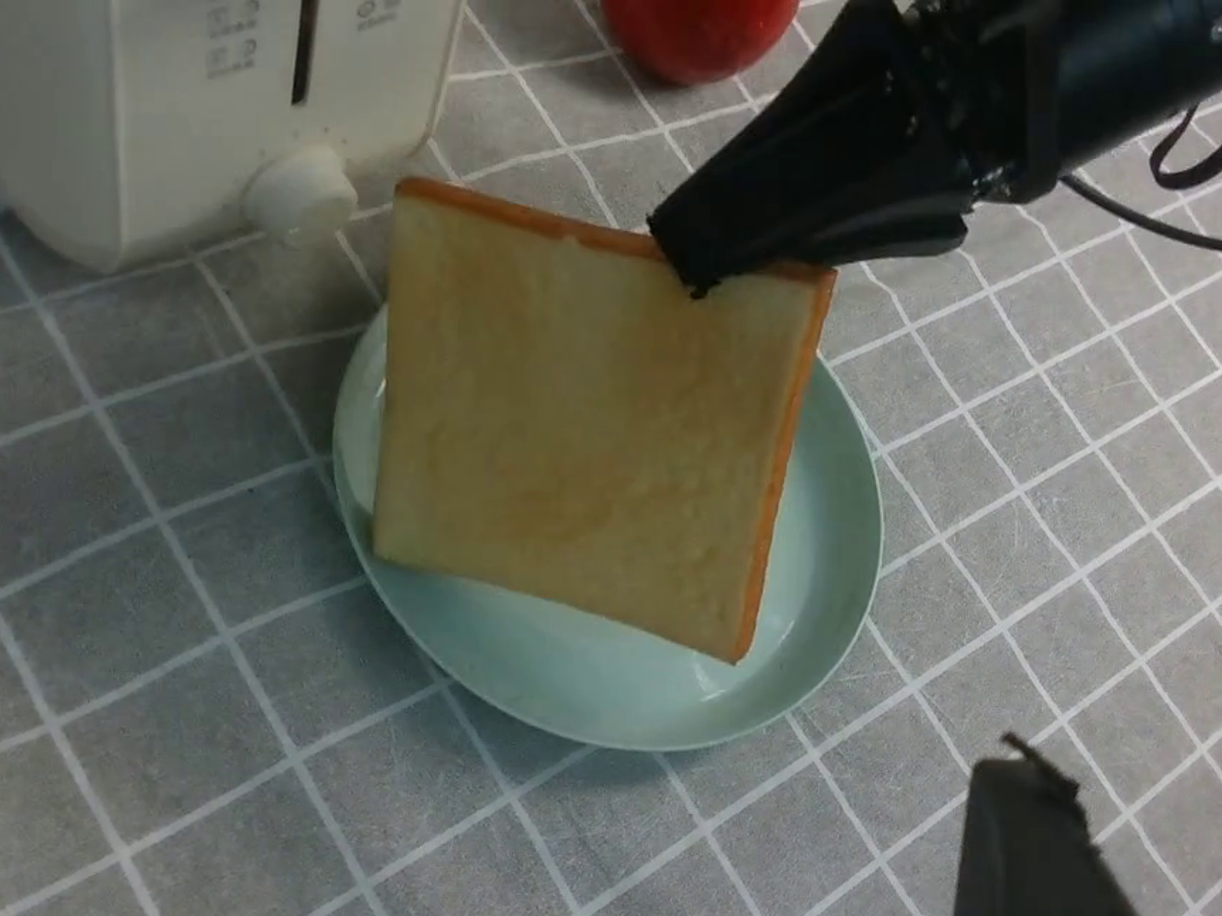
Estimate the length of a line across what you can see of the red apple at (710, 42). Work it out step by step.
True size ≈ 5.8 cm
Edges: (620, 42), (774, 42)
Size in the image = 774 − 620 = 154 px
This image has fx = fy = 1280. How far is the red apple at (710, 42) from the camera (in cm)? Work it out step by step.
Distance from the camera = focal length × true size / size in the image = 1280 × 5.8 / 154 = 48.2 cm
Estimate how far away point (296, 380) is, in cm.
38.7
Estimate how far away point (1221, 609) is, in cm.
49.1
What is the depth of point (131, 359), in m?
0.377
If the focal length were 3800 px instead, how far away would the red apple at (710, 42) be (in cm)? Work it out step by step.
Distance from the camera = focal length × true size / size in the image = 3800 × 5.8 / 154 = 143.1 cm
